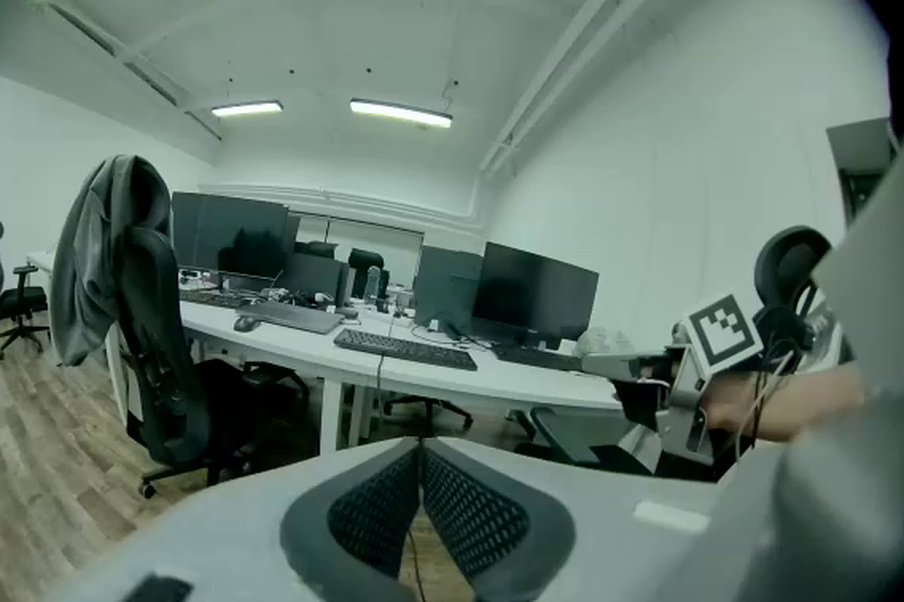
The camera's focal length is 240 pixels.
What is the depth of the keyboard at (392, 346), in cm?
74.6
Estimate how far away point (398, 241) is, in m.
4.094
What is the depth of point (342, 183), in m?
3.432
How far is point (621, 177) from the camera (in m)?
1.151
